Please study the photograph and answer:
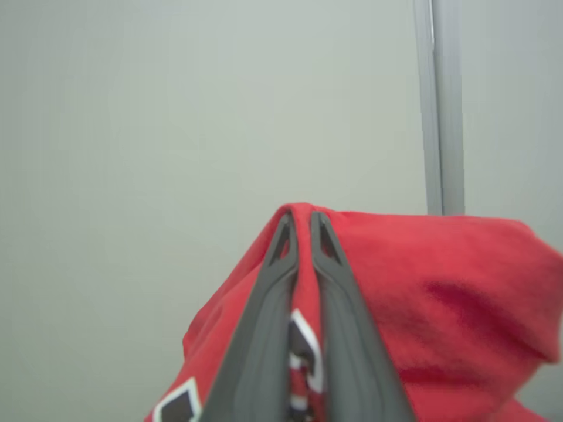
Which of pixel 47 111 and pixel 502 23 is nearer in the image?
pixel 502 23

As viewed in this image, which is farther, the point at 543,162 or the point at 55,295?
the point at 55,295

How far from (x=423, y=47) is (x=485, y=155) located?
8.37 inches

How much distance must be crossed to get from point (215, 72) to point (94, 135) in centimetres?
22.2

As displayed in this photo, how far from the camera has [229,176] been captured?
48.7 cm

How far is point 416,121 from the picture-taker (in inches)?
17.95

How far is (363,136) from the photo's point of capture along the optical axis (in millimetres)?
465

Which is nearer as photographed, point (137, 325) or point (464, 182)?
point (464, 182)

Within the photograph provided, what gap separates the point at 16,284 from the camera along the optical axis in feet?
1.757

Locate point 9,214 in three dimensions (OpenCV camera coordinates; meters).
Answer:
(-0.460, 0.005, 0.514)

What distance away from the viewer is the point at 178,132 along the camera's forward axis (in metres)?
0.480

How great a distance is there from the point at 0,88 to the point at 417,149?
695 mm

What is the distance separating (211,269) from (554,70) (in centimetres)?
68.3

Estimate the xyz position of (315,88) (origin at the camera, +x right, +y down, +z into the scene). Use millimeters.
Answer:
(56, -199, 459)

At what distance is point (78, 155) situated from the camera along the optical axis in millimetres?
494

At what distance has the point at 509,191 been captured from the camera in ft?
1.521

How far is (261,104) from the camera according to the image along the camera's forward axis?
46.7cm

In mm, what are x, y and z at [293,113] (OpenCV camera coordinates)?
(20, -159, 466)

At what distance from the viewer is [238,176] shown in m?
0.486

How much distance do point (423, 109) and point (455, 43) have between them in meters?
0.119

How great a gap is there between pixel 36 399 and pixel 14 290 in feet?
0.747
